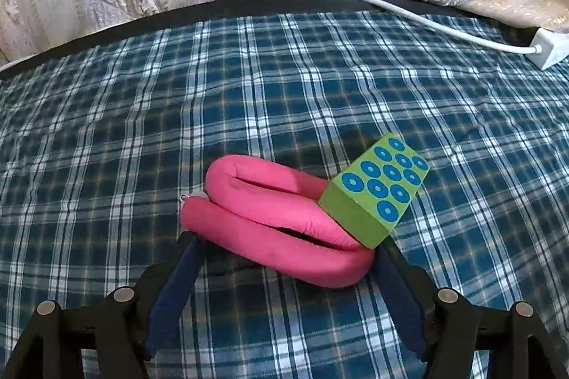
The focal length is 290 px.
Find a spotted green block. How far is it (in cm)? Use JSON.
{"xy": [368, 198], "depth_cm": 10.4}
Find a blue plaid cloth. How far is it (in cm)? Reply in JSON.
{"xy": [48, 185], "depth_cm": 13.7}
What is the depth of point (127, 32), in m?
0.24
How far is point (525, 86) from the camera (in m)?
0.20
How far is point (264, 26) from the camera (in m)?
0.23
